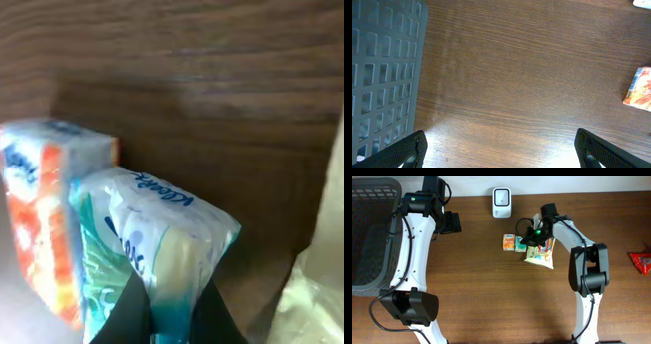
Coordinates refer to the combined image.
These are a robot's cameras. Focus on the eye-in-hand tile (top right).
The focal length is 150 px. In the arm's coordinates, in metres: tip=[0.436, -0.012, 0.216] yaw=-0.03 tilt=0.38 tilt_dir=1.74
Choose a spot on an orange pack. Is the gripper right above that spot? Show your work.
Orange pack: at (639, 89)
Where the gripper would land: (510, 91)
Error right in the image ≈ 0.238 m
Error up in the image ≈ 0.011 m
Image right, in the arm's axes = (cos(yaw), sin(yaw)) = (cos(-0.03), sin(-0.03)) = (1.000, -0.030)
Image up, in the arm's axes = (-sin(yaw), cos(yaw)) = (0.030, 1.000)
Move = error right × image right + error up × image up = 0.238 × (1.000, -0.030) + 0.011 × (0.030, 1.000) = (0.238, 0.004) m
Goal = tip + move = (0.436, -0.012) + (0.238, 0.004) = (0.674, -0.008) m
Distance to move = √(0.238² + 0.004²) = 0.238 m
Lined up (within 0.02 m)? 0.238 ≥ 0.02, so no
